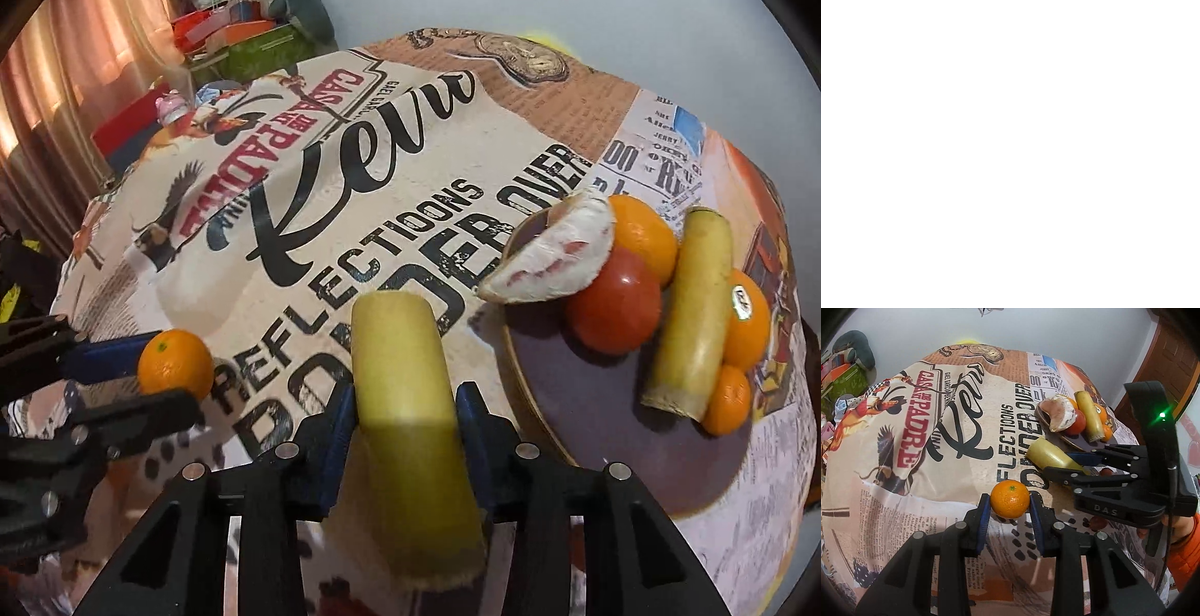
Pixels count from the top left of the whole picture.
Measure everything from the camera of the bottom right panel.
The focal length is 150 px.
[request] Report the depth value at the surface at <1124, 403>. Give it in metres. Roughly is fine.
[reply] 1.54 metres.
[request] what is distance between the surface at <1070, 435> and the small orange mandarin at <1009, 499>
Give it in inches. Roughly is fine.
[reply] 7 inches.
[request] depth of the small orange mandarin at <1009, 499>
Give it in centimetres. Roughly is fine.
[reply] 11 centimetres.
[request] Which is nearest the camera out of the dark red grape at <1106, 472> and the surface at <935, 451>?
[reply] The surface at <935, 451>.
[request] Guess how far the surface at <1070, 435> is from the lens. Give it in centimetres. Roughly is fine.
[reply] 24 centimetres.
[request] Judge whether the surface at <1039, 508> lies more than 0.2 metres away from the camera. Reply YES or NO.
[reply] NO.
